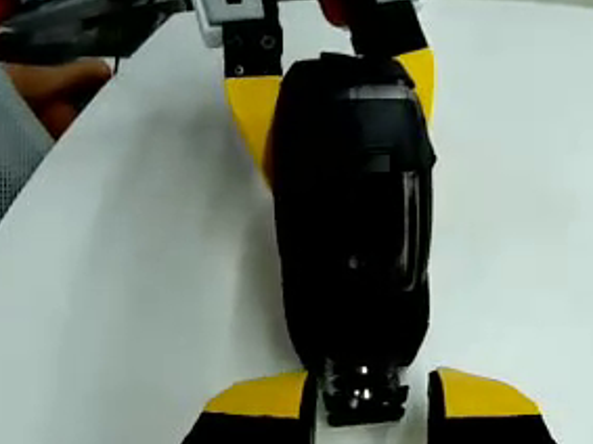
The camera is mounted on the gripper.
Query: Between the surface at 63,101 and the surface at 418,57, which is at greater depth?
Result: surface at 63,101
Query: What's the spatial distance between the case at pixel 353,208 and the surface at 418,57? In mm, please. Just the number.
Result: 87
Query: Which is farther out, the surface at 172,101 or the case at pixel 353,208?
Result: surface at 172,101
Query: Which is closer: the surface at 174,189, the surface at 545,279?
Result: surface at 545,279
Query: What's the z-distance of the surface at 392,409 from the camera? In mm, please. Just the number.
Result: 121
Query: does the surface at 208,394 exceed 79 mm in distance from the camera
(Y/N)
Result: Y
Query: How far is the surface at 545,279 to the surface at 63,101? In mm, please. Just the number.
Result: 1063
